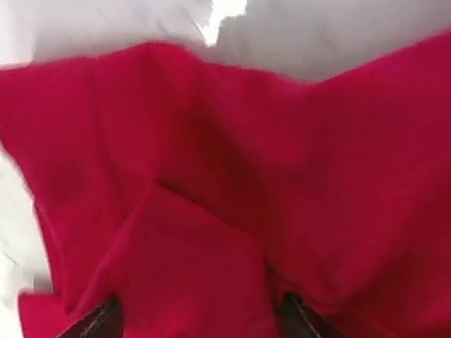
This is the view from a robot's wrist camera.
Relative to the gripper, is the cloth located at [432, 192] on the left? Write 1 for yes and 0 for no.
0

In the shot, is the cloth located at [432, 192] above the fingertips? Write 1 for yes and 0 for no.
1

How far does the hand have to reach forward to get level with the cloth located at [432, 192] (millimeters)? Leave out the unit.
5

